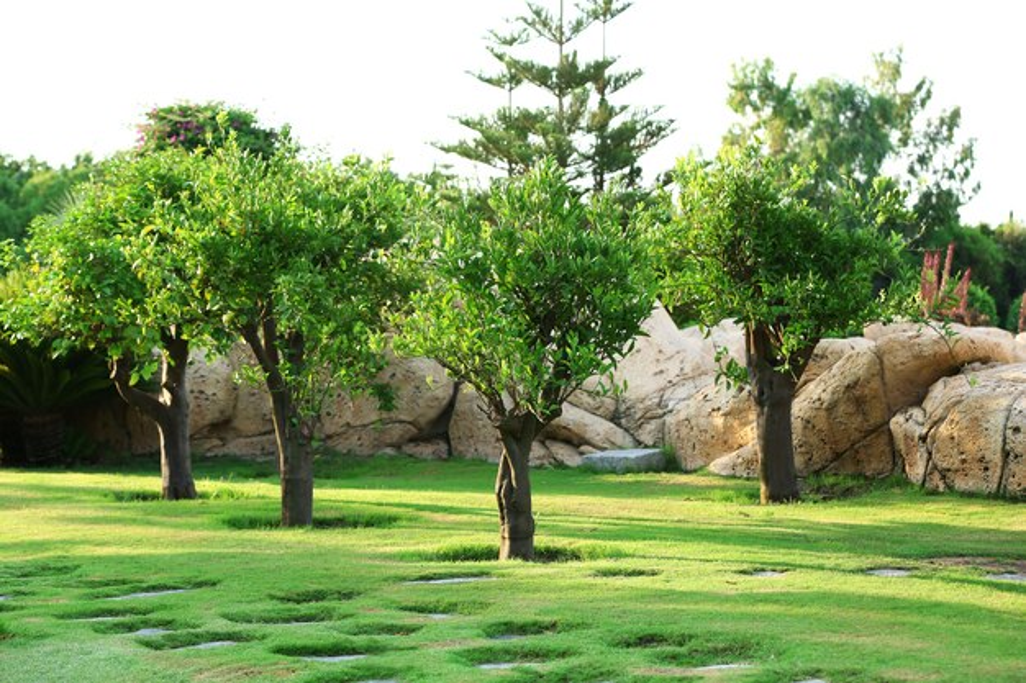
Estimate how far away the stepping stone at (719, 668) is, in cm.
680.5
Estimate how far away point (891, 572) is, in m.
10.258
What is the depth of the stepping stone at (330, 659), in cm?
721.9
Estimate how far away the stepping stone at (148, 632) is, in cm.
806.2
